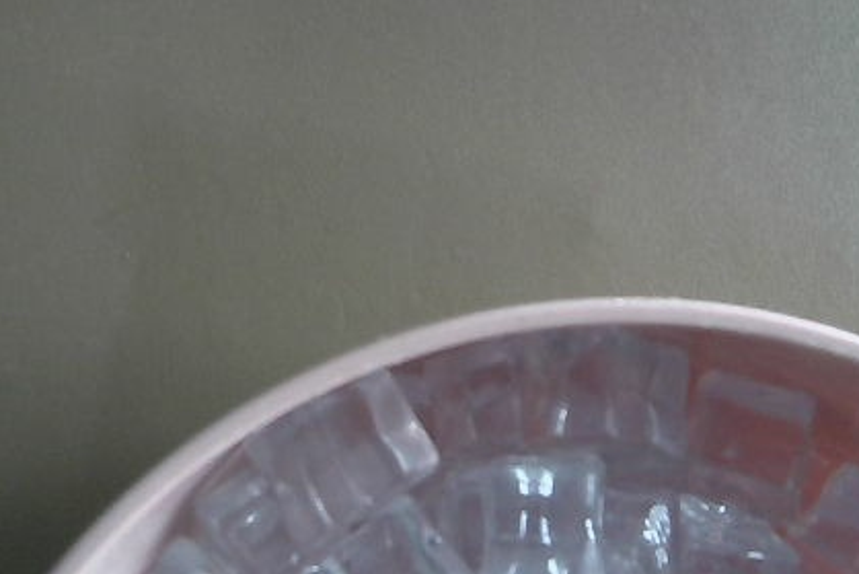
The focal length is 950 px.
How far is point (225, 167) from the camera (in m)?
0.23
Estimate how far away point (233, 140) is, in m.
0.23
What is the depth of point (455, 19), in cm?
22.9
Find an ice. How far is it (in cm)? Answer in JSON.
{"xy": [751, 431], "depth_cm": 18.3}
